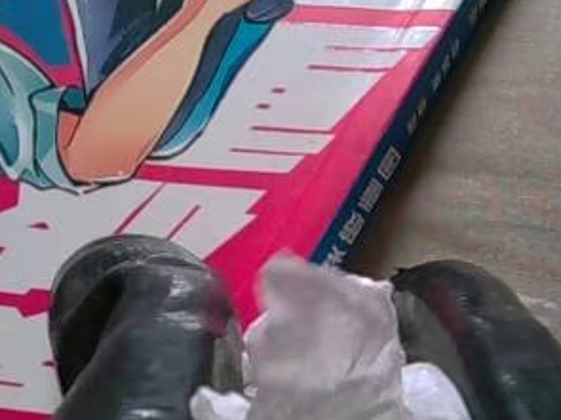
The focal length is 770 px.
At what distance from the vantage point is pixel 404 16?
0.118 m

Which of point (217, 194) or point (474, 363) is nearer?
point (474, 363)

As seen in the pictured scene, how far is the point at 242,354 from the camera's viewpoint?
9.0cm

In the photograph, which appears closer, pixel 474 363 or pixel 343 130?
pixel 474 363

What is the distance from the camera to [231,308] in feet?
0.335

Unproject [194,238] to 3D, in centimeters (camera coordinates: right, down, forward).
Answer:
(-1.2, 0.4, 10.7)

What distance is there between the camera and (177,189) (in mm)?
111

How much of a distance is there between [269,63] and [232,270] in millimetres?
34

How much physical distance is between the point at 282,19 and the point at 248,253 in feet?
0.128

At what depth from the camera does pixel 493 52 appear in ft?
0.403

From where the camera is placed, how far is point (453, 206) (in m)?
0.113

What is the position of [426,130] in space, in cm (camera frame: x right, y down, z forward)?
(2.3, -1.2, 11.9)

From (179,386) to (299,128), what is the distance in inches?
2.08

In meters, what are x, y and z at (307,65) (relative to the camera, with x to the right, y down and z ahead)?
(0.004, -0.022, 0.116)

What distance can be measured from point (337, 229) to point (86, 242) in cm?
3.5

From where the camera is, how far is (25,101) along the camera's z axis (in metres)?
0.120

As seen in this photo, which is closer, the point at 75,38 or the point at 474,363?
the point at 474,363

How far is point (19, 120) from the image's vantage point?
4.68 inches

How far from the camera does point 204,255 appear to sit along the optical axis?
10.6cm

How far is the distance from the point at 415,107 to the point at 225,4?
0.113ft
